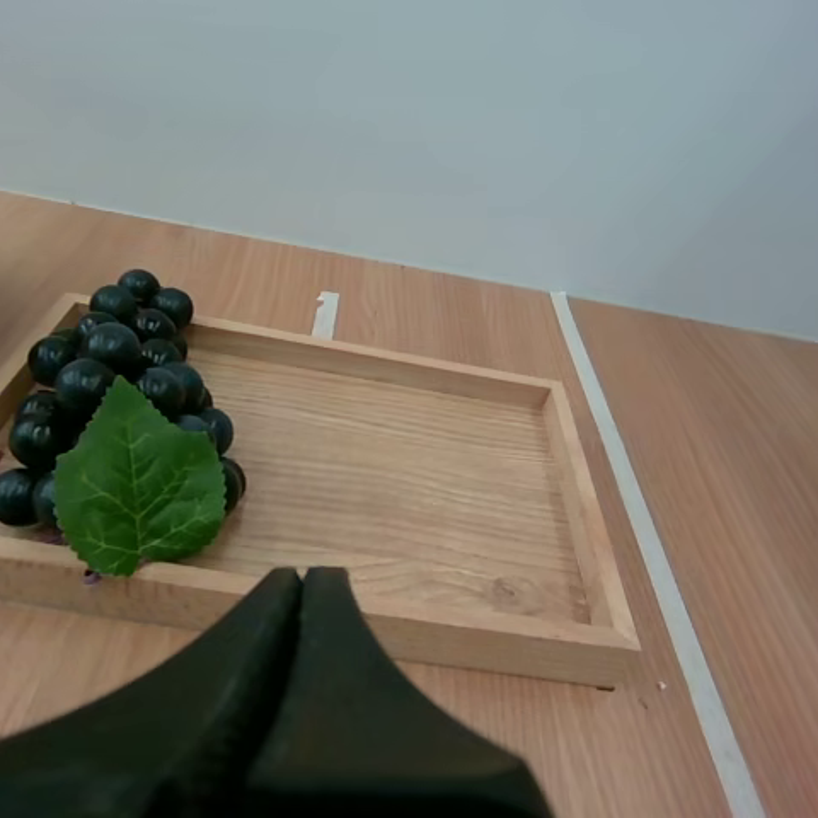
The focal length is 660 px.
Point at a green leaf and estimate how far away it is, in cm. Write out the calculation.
Location: (142, 489)
Opposite edges: (74, 448), (207, 544)
Apparent size = √((207 − 74)² + (544 − 448)²) = 164 px
True size ≈ 5.3 cm
Distance from the camera = focal length × true size / apparent size = 660 × 5.3 / 164 = 21.3 cm
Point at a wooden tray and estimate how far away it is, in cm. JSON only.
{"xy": [425, 476], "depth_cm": 30.1}
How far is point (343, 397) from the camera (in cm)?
33.3
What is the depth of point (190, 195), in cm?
45.5
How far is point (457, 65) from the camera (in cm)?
39.5
